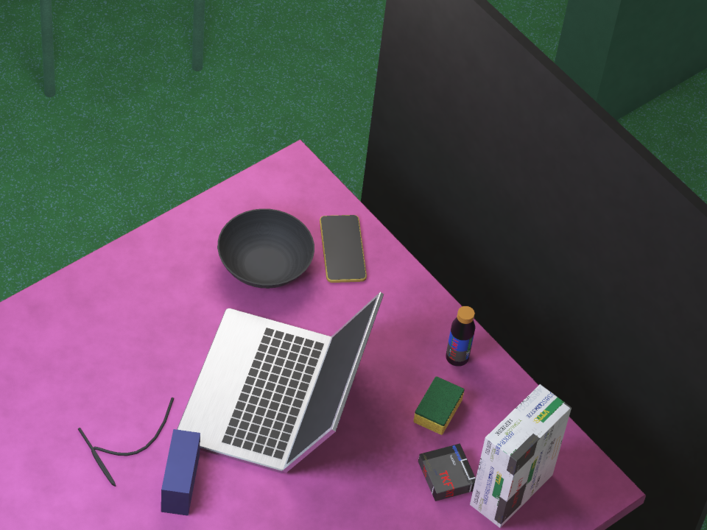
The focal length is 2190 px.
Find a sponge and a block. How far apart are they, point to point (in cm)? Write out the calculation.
Sponge: at (438, 405), depth ≈ 391.2 cm
Block: at (180, 472), depth ≈ 374.1 cm
Difference across the image ≈ 45.8 cm
Depth difference = 391.2 - 374.1 = 17.1 cm
Straight-line distance = √(difference across the image² + depth difference²) = √(45.8² + 17.1²) = 48.9 cm
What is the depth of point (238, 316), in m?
4.03
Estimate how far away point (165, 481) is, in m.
3.73
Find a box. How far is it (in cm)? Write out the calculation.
Position in the image: (447, 472)
Opposite edges: (441, 448), (453, 495)
Size in pixels = √((453 - 441)² + (495 - 448)²) = 49 px
Real size ≈ 9.0 cm
Depth = focal length × real size / size in pixels = 2190 × 9.0 / 49 = 402.2 cm
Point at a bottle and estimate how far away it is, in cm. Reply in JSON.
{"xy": [461, 337], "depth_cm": 394.0}
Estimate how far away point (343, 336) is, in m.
3.94
